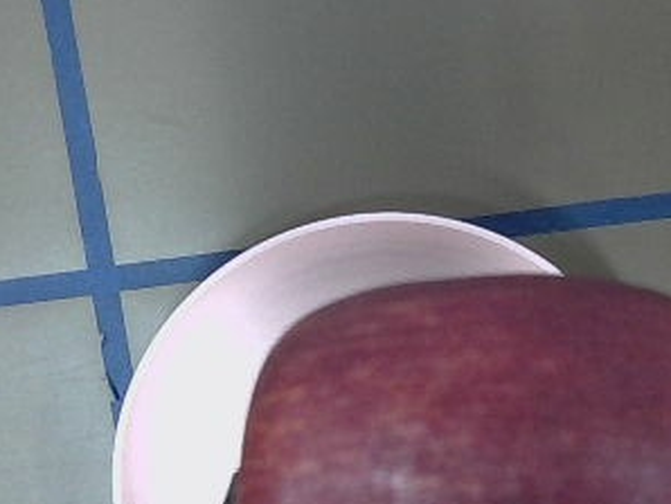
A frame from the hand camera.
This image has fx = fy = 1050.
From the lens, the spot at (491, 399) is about 4.5 inches away.
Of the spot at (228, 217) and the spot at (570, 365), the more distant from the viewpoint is the spot at (228, 217).
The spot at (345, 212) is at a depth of 15.7 inches.
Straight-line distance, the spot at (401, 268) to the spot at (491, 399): 10.9 inches.
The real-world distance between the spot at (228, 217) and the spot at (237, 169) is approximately 0.7 inches.
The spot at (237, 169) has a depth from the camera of 15.6 inches.
